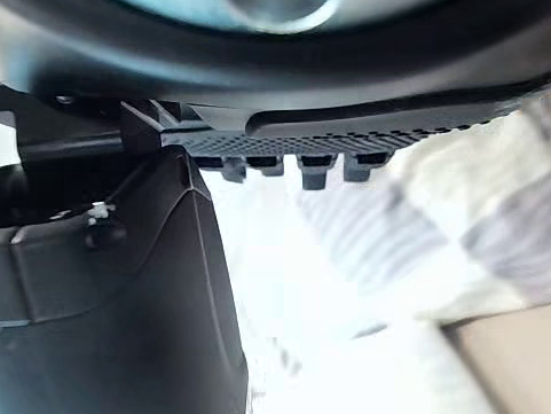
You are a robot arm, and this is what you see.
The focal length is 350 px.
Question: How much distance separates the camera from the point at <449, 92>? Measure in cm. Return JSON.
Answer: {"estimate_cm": 6.0}

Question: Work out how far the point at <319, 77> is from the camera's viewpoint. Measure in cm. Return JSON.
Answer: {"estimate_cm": 5.2}

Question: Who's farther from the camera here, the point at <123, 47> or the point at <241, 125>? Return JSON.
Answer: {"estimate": "point at <241, 125>"}

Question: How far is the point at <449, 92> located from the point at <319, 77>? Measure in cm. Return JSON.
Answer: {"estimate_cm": 2.4}

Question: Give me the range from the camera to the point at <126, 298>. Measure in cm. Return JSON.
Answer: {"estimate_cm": 5.5}

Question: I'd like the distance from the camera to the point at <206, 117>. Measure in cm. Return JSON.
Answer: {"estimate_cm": 6.5}

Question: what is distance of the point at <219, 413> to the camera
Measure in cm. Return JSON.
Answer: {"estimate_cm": 7.6}

